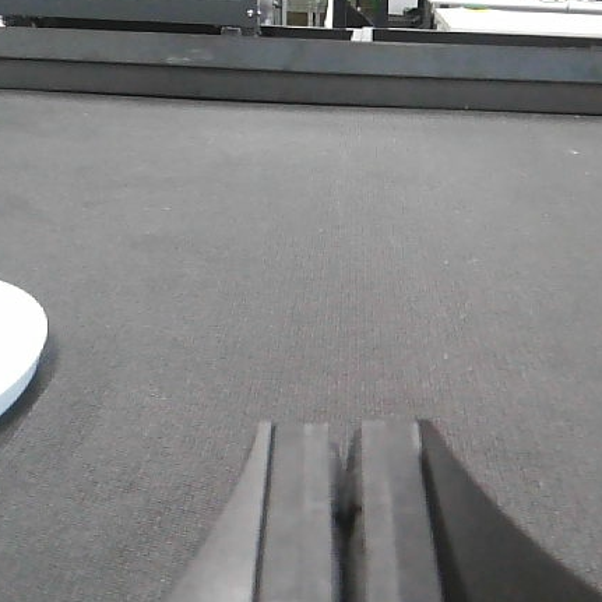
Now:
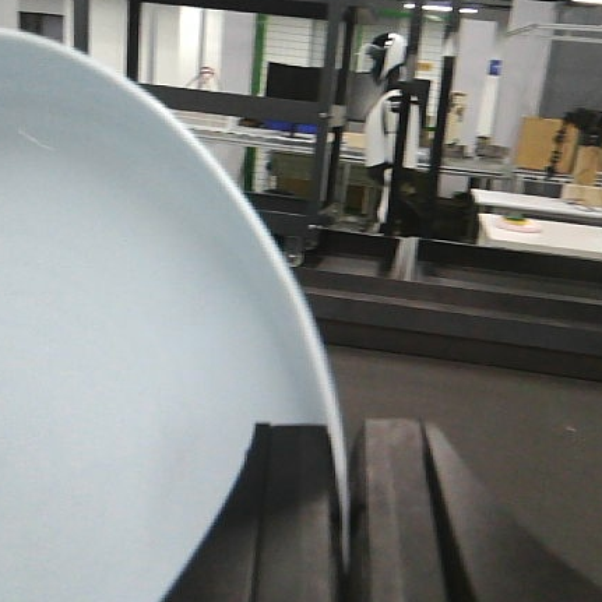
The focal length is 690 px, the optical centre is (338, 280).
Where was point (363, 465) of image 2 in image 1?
on the gripper
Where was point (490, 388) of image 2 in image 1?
[476, 127]
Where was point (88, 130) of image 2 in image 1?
out of view
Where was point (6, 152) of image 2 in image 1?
out of view
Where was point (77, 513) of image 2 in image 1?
out of view
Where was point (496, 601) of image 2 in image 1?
on the gripper
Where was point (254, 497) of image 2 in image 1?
on the gripper
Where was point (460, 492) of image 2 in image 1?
on the gripper
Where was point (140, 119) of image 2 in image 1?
out of view
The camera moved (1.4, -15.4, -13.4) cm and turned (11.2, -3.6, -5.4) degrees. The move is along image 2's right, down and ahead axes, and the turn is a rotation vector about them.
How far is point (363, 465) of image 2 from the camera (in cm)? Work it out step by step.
Match in image 1: it moves with the camera, so can't triangulate
Depth ≈ 9.6 cm
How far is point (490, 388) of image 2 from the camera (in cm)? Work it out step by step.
Match in image 1: (476, 127)
Lens distortion: small
Corrected for the turn = (476, 127) rotated by (-11.2, 3.6, 5.4) degrees = (526, 278)
Shift in y = 278 - 388 = -110 px
Pixels from centre = 278 - 280 = -2 px
Depth = (focal length · move down - pixels from centre · move ahead) / shift = (690 · (-15.4) - (-2) · (-13.4)) / (-110) = (-10626 - 26.8) / (-110) = -10652.8 / (-110) = 96.8 cm
